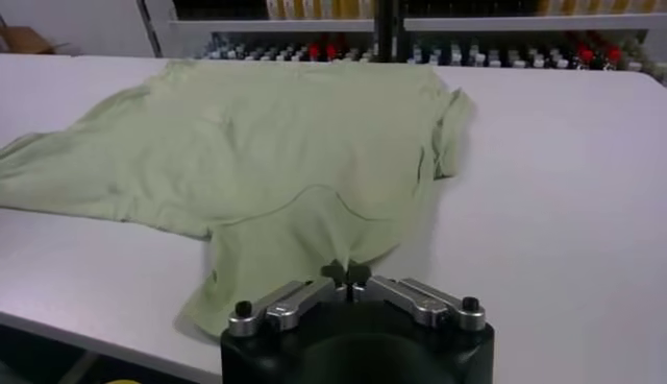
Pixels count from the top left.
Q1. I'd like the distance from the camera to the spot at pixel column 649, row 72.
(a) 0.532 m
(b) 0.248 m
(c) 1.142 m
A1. (c) 1.142 m

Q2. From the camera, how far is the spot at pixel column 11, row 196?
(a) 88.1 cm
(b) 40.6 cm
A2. (b) 40.6 cm

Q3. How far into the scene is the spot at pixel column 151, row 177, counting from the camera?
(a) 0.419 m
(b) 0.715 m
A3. (a) 0.419 m

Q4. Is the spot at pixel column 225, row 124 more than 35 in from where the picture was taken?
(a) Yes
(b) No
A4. (b) No

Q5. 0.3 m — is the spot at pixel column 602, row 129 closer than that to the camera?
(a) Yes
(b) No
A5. (b) No

